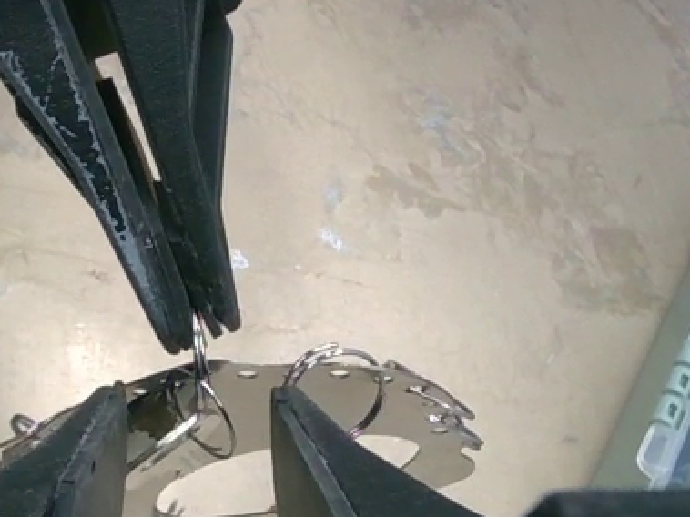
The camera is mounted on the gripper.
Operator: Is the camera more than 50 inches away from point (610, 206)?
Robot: no
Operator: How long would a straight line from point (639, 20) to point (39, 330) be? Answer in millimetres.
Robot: My estimate is 620 millimetres.
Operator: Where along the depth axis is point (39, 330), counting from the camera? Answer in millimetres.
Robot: Depth: 441 millimetres.
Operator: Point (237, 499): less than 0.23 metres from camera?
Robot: no
